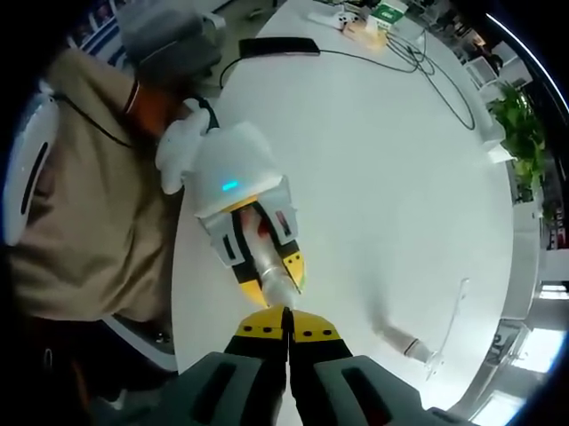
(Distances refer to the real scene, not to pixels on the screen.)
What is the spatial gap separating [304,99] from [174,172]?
245 millimetres

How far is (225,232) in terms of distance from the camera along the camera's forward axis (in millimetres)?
175

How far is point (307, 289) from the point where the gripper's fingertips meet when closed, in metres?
0.110

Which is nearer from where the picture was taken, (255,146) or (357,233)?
(255,146)

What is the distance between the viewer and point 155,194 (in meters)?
0.227

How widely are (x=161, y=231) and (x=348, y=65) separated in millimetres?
466

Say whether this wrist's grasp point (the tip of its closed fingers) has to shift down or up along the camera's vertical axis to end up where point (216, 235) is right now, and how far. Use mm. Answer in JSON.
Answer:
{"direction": "up", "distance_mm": 39}

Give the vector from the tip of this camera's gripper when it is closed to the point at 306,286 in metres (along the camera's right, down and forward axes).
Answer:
(0.007, 0.032, 0.104)

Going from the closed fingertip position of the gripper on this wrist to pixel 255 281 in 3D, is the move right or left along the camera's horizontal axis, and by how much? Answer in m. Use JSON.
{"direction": "left", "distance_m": 0.049}

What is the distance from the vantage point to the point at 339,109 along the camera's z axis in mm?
267

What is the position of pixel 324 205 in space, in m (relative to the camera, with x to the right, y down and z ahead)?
(0.043, -0.017, 0.246)

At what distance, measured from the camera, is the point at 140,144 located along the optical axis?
0.224 metres

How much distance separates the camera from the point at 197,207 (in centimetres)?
11.1

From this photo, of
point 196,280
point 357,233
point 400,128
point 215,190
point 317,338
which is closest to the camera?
point 317,338

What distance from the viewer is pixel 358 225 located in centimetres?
25.1

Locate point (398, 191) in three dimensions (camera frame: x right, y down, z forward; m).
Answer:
(0.173, -0.044, 0.269)

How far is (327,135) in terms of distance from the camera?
258mm

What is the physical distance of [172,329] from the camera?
0.199 m

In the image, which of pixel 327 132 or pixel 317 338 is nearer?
pixel 317 338

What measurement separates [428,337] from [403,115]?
1.530 ft

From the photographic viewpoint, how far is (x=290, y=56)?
26.9 cm

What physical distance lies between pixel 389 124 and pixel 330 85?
130 millimetres

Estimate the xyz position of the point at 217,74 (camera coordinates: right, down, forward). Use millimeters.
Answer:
(-534, -1038, 977)

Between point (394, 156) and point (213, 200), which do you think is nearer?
point (213, 200)

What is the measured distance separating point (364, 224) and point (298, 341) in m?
0.210

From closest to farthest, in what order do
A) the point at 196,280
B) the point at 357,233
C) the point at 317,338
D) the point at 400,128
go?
1. the point at 317,338
2. the point at 196,280
3. the point at 357,233
4. the point at 400,128

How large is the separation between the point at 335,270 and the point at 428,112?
44.3 centimetres
